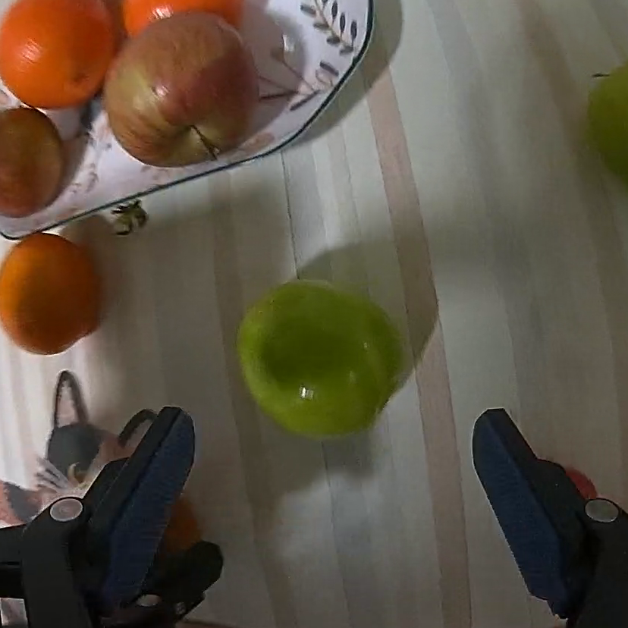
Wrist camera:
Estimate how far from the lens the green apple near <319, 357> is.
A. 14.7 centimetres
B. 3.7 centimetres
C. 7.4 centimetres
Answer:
A
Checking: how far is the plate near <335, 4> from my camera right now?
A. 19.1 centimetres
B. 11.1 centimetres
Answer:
A
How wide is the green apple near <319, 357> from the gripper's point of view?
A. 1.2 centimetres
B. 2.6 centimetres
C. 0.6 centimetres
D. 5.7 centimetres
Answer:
D
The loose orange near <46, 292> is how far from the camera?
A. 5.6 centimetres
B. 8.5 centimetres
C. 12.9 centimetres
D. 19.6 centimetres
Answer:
D
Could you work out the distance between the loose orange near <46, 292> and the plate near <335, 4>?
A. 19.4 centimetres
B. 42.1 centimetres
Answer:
A
